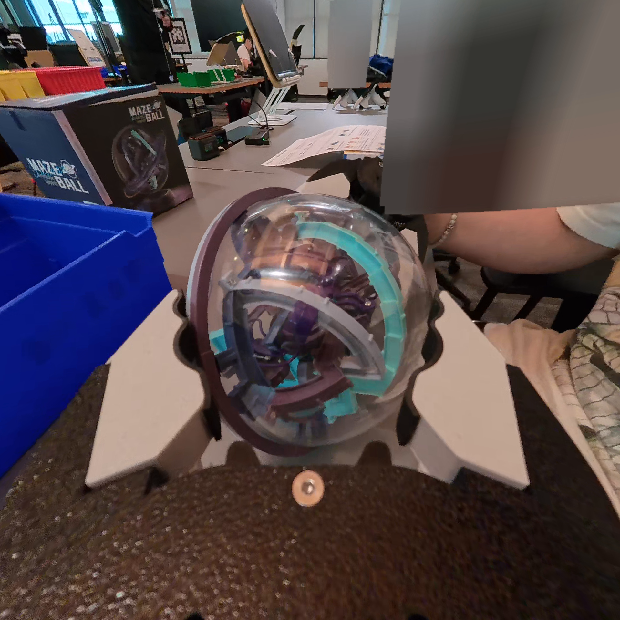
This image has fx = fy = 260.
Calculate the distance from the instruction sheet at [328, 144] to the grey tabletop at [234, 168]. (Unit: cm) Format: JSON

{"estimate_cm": 25.4}

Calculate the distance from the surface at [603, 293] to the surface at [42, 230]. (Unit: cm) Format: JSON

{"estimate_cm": 62.1}

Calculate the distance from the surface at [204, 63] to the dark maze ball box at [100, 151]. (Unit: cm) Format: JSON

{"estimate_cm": 564.7}

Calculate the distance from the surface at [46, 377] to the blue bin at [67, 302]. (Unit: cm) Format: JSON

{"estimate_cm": 5.8}

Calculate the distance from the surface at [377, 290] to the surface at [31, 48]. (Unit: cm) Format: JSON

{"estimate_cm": 541.7}

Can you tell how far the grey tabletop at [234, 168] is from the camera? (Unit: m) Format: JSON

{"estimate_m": 0.679}

